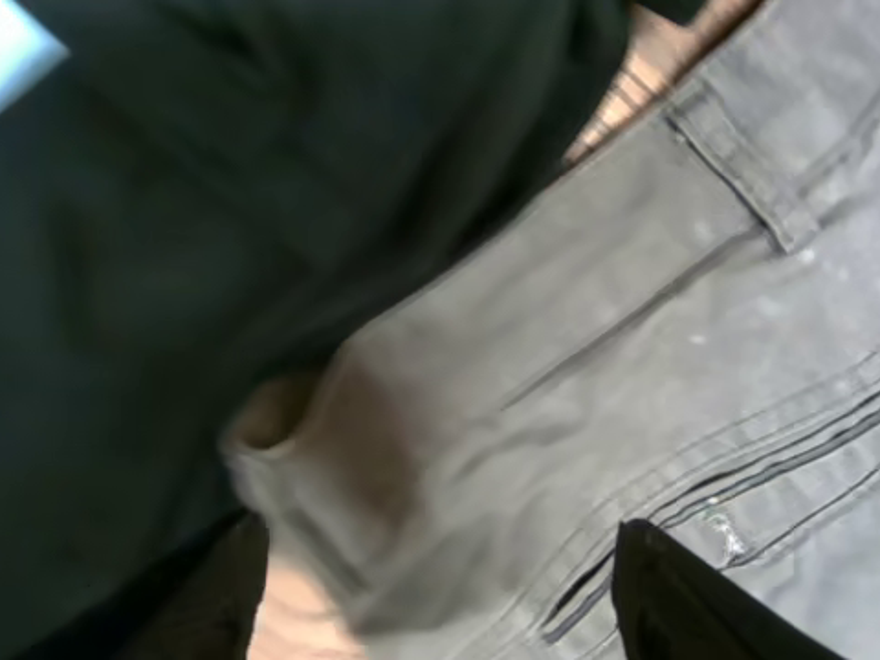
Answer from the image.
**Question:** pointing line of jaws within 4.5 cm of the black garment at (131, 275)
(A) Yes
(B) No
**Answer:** (B) No

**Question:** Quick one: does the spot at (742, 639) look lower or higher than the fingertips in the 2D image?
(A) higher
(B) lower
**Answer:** (B) lower

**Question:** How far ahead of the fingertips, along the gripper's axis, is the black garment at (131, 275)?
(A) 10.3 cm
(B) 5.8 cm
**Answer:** (B) 5.8 cm

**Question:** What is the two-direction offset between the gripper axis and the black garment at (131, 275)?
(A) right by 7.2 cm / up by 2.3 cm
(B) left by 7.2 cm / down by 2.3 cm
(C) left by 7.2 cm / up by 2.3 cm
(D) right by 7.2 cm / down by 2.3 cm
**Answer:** (C) left by 7.2 cm / up by 2.3 cm

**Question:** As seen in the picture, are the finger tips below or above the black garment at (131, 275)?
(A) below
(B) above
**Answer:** (A) below

